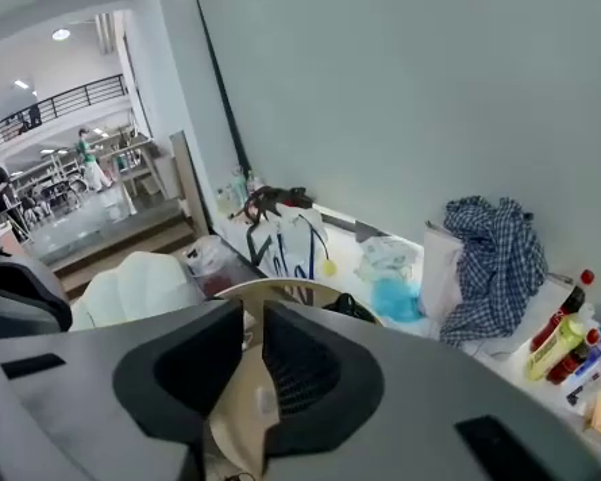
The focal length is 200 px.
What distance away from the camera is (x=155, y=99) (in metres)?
1.384

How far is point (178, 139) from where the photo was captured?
4.429ft

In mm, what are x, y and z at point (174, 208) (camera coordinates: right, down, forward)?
(-1398, -325, 1993)

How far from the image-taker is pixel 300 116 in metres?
0.701

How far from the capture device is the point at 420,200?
21.71 inches

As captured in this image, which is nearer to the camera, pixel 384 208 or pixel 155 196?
pixel 384 208

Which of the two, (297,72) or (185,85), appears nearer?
(297,72)

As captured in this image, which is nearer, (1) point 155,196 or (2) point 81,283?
(2) point 81,283

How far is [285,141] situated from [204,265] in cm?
78.4

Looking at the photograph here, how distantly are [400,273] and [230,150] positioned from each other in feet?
3.801

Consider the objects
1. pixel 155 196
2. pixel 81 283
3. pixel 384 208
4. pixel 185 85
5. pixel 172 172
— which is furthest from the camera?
pixel 155 196

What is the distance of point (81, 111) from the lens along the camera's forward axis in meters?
3.118

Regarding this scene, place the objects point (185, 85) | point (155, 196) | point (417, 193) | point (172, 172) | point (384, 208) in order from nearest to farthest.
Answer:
point (417, 193) < point (384, 208) < point (185, 85) < point (172, 172) < point (155, 196)

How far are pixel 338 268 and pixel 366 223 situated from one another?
19.0cm

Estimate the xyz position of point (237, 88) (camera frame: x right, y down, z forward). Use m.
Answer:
(-0.312, -0.816, 0.875)

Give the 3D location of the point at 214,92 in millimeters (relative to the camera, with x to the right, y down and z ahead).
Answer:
(-498, -901, 967)

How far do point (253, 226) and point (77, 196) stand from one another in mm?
5047

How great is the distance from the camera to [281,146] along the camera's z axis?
87.8 centimetres

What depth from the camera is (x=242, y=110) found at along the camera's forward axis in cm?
94.0

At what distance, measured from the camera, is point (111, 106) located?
365.6 centimetres

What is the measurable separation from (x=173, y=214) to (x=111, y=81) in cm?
626.2

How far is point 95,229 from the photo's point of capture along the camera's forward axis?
1.811 m

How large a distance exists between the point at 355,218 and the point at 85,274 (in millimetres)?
2253
